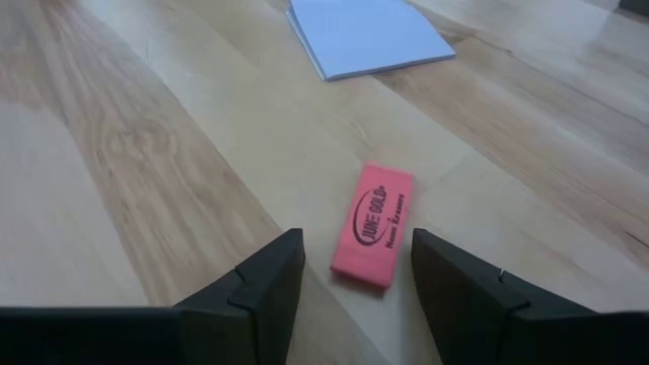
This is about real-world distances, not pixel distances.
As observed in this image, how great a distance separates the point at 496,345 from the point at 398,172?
65mm

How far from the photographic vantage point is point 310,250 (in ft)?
0.344

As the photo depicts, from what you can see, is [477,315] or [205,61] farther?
[205,61]

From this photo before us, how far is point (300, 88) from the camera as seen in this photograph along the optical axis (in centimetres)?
15.3

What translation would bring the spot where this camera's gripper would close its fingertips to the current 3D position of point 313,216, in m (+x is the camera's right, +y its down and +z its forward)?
(-0.015, -0.007, 0.003)

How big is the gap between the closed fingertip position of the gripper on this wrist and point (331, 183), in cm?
2.4

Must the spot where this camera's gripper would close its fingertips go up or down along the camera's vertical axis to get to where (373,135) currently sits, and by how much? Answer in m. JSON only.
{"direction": "up", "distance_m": 0.039}

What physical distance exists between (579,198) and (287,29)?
0.524ft

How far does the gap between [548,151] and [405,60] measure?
77 mm

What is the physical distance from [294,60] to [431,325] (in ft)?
0.440

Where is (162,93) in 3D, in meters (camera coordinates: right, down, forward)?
(-0.074, -0.041, 0.148)

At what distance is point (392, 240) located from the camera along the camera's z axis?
0.330 feet

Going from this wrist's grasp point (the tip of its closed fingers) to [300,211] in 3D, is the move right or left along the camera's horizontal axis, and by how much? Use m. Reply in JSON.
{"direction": "left", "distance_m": 0.019}

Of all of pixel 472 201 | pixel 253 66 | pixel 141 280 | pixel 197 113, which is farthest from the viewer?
pixel 253 66

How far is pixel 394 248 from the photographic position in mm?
99

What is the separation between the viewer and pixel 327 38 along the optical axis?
0.563 ft

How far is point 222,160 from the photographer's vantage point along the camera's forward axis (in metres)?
0.126

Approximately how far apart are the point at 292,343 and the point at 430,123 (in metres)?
0.102

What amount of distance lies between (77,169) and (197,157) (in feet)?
0.144

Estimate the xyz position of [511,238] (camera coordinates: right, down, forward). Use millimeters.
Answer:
(62, 18, 109)

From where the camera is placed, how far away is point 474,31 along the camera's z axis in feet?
0.612

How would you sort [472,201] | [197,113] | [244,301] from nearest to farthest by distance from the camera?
[244,301] → [472,201] → [197,113]

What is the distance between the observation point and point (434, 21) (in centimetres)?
19.2

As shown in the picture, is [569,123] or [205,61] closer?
[569,123]

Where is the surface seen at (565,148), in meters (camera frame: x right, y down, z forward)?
(0.099, -0.015, 0.134)

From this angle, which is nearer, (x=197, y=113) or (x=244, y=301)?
(x=244, y=301)

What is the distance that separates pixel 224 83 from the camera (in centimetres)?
15.3
